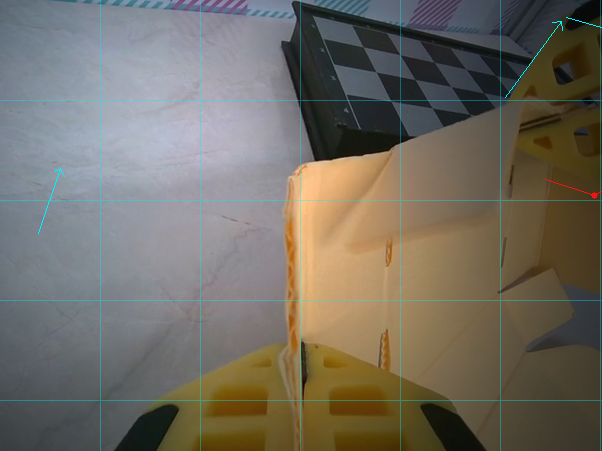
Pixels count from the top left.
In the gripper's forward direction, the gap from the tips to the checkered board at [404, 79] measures 27.6 cm.
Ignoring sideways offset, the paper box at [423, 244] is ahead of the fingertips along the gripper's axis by 6.2 cm.
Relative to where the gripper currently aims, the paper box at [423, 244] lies 5.1 cm right and 0.1 cm up.
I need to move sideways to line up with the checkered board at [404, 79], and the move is 9.5 cm right.
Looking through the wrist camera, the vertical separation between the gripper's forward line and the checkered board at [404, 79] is 4.7 cm up.
